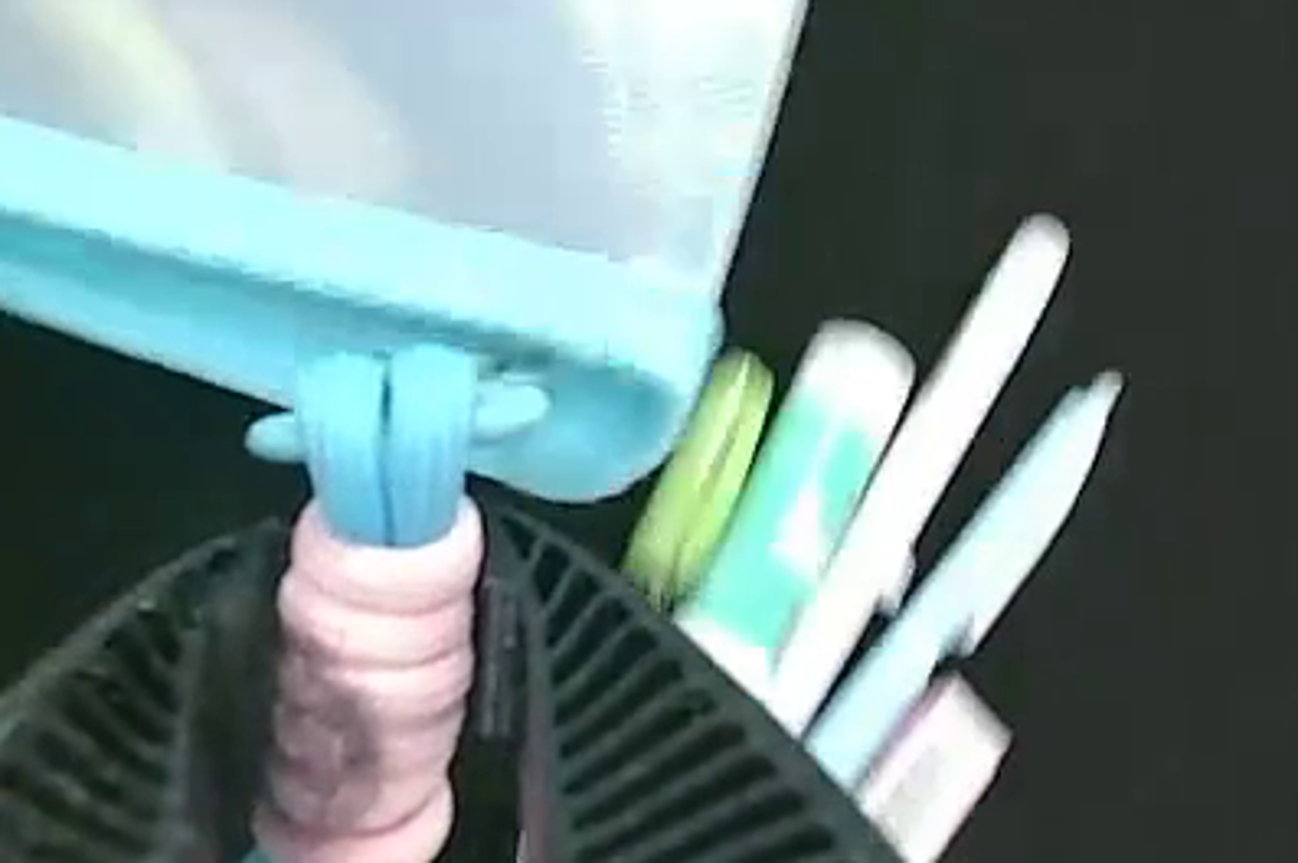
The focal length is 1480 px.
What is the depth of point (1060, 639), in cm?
28.7
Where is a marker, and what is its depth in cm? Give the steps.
Pixel: (1002, 547)
Opposite edges: (946, 556), (1009, 604)
Size in the image = √((1009 - 946)² + (604 - 556)²) = 79 px
True size ≈ 1.5 cm
Depth = focal length × true size / size in the image = 1480 × 1.5 / 79 = 28.1 cm
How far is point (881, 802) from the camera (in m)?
0.264
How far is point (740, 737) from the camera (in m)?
0.099
